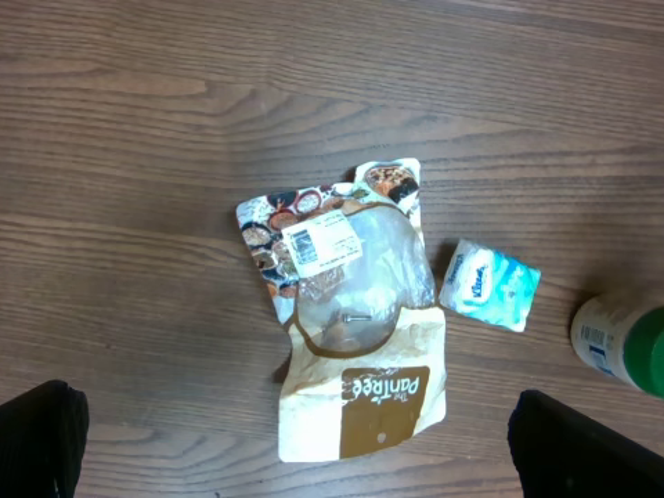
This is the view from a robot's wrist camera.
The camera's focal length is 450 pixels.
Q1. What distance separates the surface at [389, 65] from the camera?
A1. 366 mm

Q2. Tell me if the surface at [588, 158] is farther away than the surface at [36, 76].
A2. yes

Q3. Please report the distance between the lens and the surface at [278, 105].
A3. 356 mm

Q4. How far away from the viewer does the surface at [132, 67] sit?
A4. 340 mm

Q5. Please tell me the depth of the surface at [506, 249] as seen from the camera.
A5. 387 mm

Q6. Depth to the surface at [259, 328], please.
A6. 364 mm

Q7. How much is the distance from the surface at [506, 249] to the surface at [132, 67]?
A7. 338 mm

